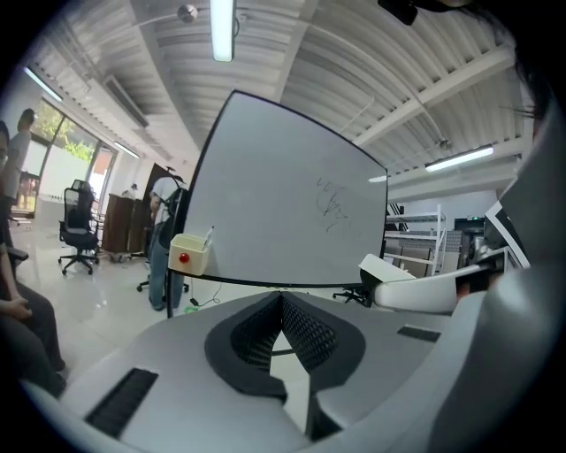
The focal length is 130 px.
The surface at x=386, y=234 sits 133.1 inches from the camera.
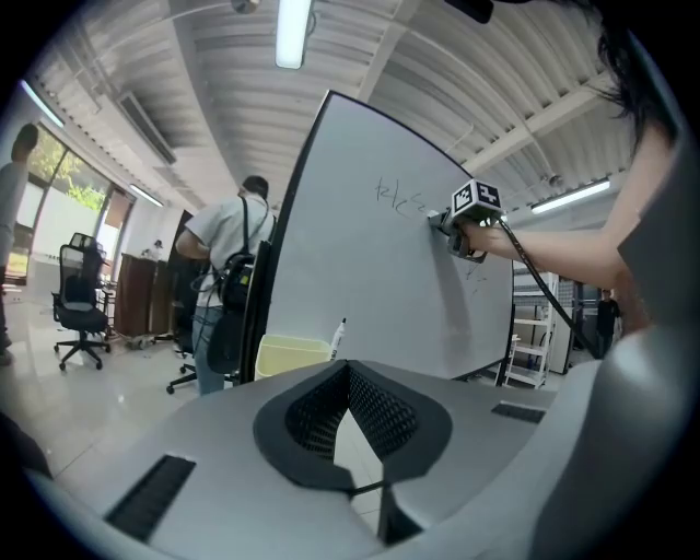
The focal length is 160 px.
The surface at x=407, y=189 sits 17.1 inches from the camera.
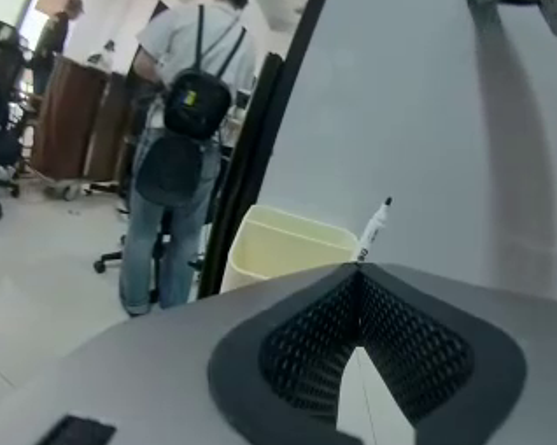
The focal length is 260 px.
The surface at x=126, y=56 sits 144.3 inches from the camera.
